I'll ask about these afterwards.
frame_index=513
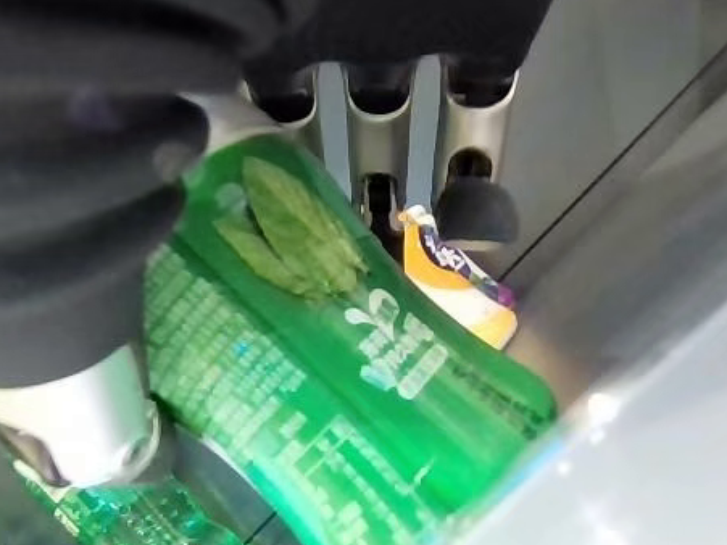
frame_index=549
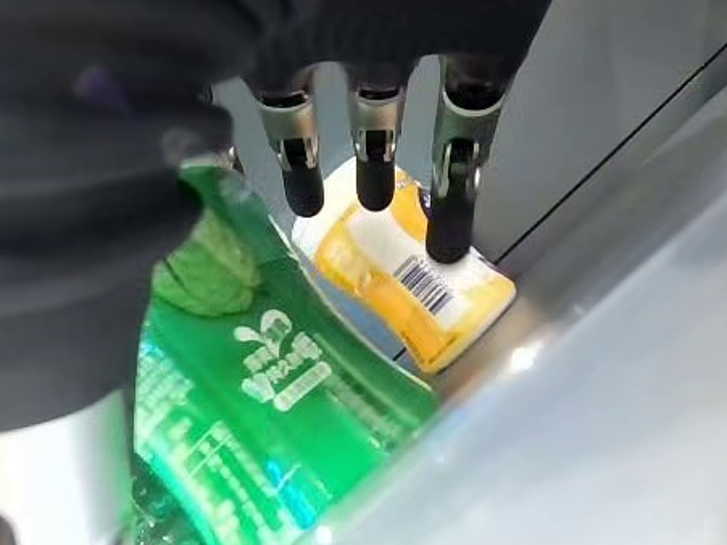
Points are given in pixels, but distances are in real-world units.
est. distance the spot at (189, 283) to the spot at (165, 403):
2.2 centimetres.
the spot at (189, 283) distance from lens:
9.6 centimetres.
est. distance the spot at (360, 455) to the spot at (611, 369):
5.0 centimetres.
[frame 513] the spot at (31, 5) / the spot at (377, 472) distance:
7.1 centimetres.
